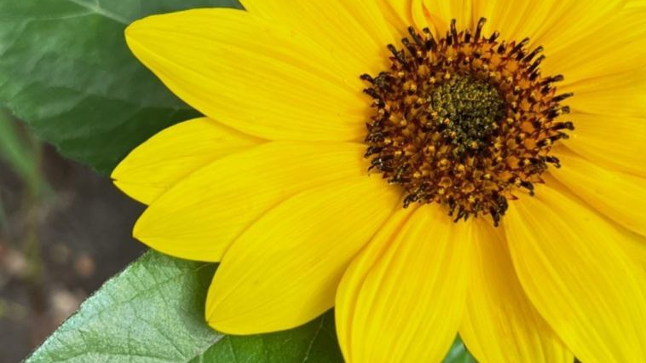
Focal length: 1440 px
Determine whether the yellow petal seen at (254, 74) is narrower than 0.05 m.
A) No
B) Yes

B

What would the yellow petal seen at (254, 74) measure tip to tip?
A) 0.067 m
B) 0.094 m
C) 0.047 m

C

